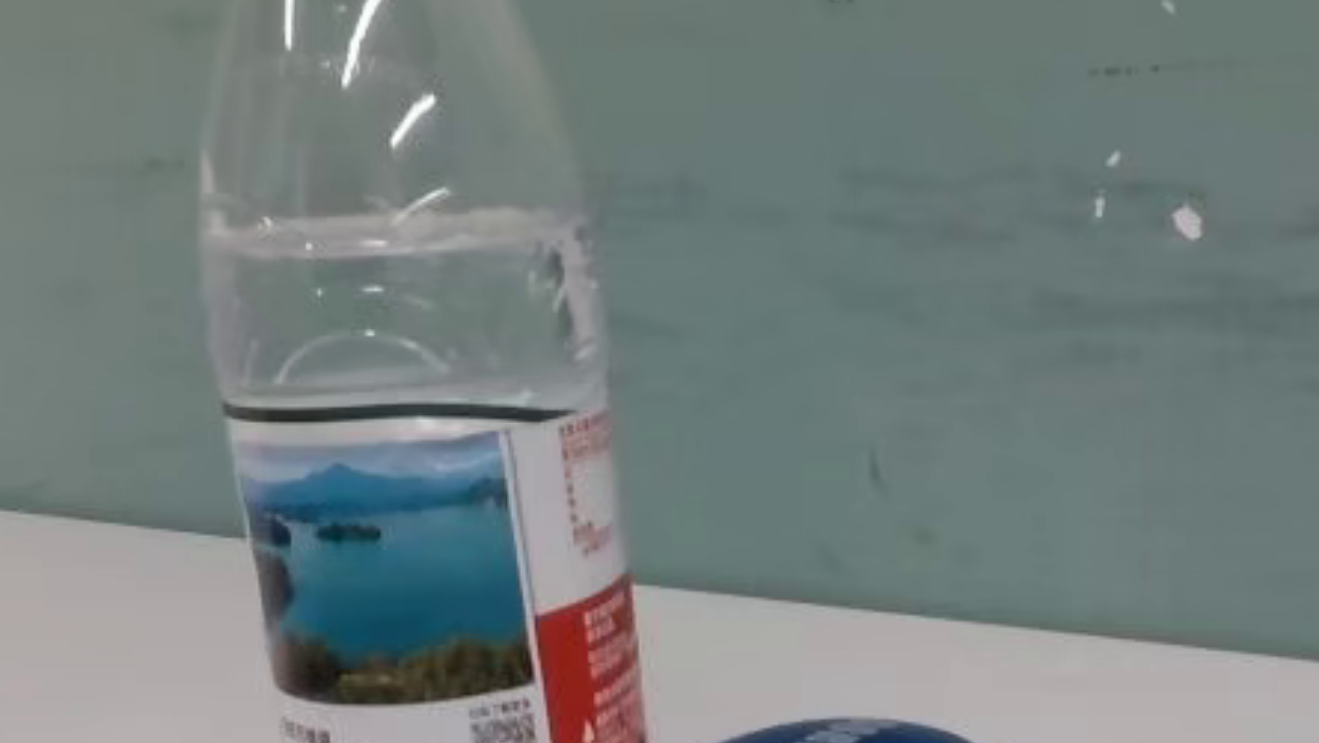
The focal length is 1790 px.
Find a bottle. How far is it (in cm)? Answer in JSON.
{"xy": [393, 233], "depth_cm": 27.2}
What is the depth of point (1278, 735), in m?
0.466
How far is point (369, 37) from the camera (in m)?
0.274
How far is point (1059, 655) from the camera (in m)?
0.543
